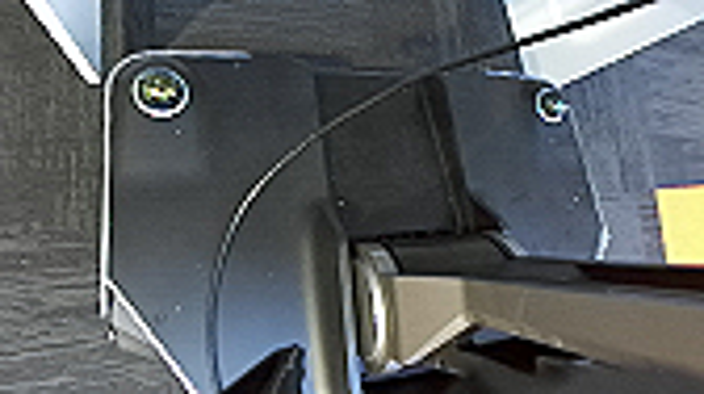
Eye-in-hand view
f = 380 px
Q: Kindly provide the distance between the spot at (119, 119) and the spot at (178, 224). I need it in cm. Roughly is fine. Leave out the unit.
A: 12
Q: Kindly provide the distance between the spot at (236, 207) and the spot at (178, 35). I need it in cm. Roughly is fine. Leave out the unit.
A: 45
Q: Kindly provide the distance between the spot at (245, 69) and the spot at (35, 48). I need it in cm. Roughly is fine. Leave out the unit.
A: 41
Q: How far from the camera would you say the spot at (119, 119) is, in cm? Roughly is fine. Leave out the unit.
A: 38
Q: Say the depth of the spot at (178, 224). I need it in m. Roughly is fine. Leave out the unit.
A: 0.38
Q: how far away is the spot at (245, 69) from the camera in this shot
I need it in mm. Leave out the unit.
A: 440
